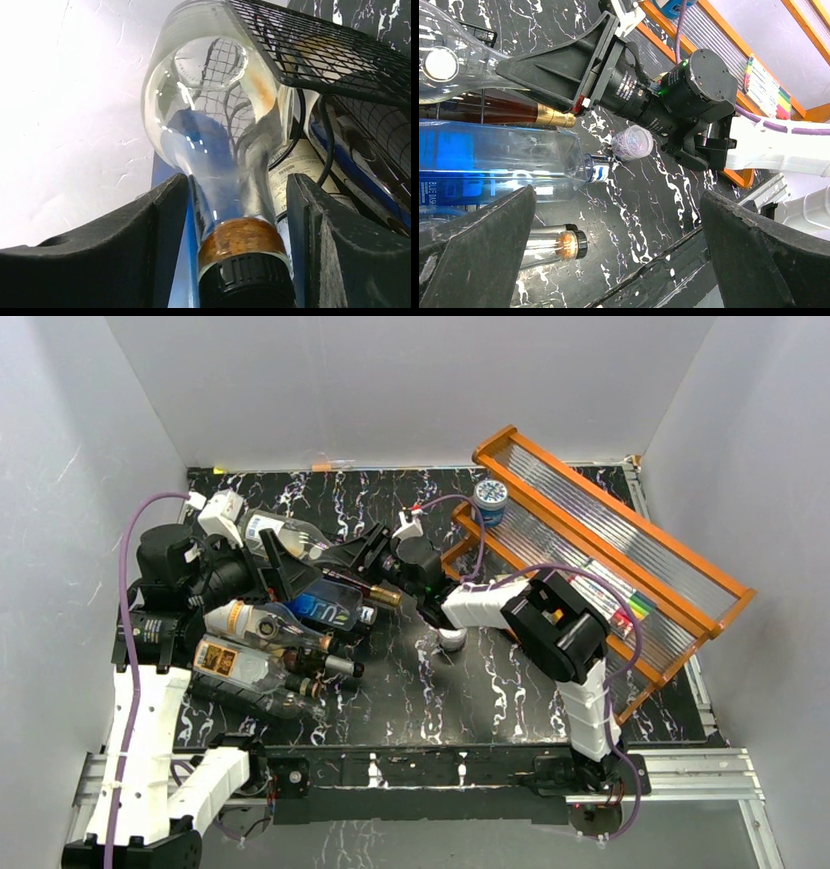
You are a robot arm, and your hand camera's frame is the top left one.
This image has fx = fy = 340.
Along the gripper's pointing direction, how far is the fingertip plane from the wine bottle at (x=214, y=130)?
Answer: 1.8 centimeters
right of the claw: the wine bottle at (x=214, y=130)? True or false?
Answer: false
